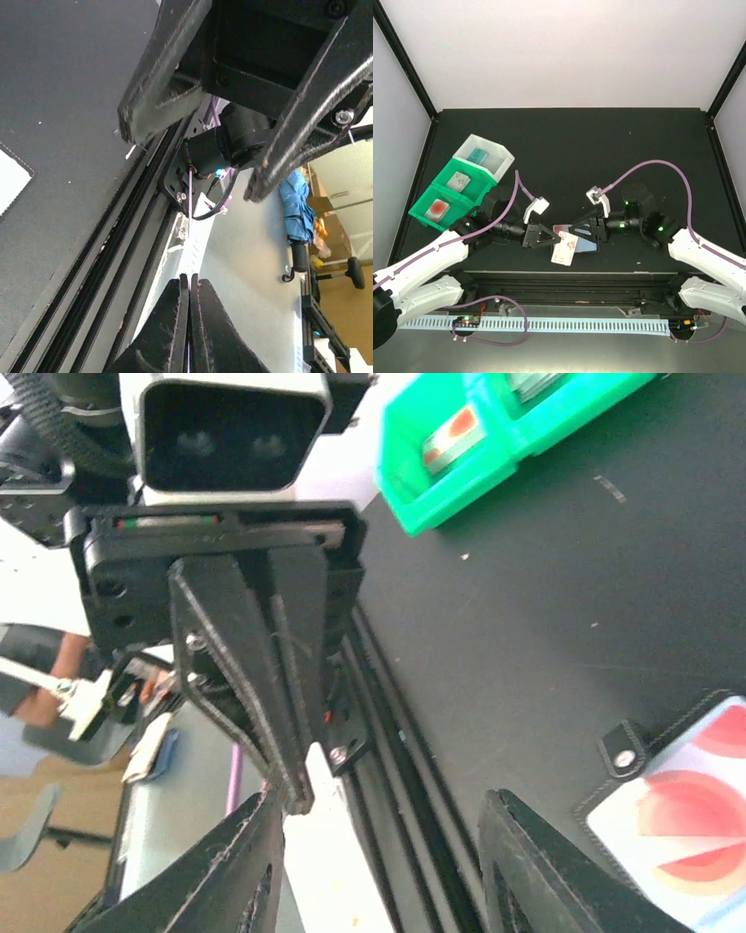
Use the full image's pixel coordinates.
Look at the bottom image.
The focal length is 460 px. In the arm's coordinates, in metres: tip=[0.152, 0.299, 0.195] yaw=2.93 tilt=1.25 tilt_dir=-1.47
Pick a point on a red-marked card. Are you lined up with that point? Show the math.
Red-marked card: pixel (688, 816)
Spot straight below the gripper: (674, 922)
Error right in the picture ≈ 0.024 m
Error up in the picture ≈ 0.039 m
Picture right, in the arm's axes = (cos(yaw), sin(yaw)) = (cos(2.93), sin(2.93)) = (-0.978, 0.210)
Picture up, in the arm's axes = (-sin(yaw), cos(yaw)) = (-0.210, -0.978)
Move = error right × picture right + error up × picture up = 0.024 × (-0.978, 0.210) + 0.039 × (-0.210, -0.978) = (-0.032, -0.033) m
Goal = tip + move = (0.152, 0.299) + (-0.032, -0.033) = (0.120, 0.266) m
Length of the move = √((-0.032)² + (-0.033)²) = 0.046 m
Lined up (within 0.02 m)? 0.046 ≥ 0.02, so no
